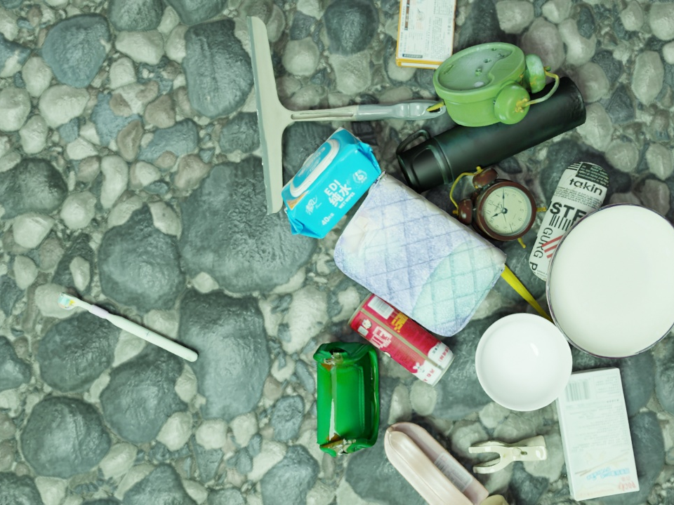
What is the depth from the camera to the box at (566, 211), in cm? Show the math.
Opposite edges: (593, 163), (542, 280)
True size parallel to the image plane ≈ 16.8 cm
Size in pixels = sqrt((593 - 542)^2 + (280 - 163)^2) = 128 px
Focal length ≈ 640 px
Depth = focal length * true size / size in pixels = 640 * 16.8 / 128 = 84.0 cm
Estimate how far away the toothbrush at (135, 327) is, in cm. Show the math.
Opposite edges: (58, 297), (197, 356)
True size parallel to the image plane ≈ 19.4 cm
Size in pixels = sqrt((197 - 58)^2 + (356 - 297)^2) = 151 px
Depth = focal length * true size / size in pixels = 640 * 19.4 / 151 = 82.2 cm
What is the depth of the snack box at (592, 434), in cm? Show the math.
Opposite edges: (585, 371), (606, 496)
True size parallel to the image plane ≈ 16.3 cm
Size in pixels = sqrt((606 - 585)^2 + (496 - 371)^2) = 127 px
Depth = focal length * true size / size in pixels = 640 * 16.3 / 127 = 82.1 cm
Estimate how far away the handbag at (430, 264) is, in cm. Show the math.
Opposite edges: (352, 216), (482, 302)
True size parallel to the image plane ≈ 19.4 cm
Size in pixels = sqrt((482 - 352)^2 + (302 - 216)^2) = 156 px
Depth = focal length * true size / size in pixels = 640 * 19.4 / 156 = 79.6 cm
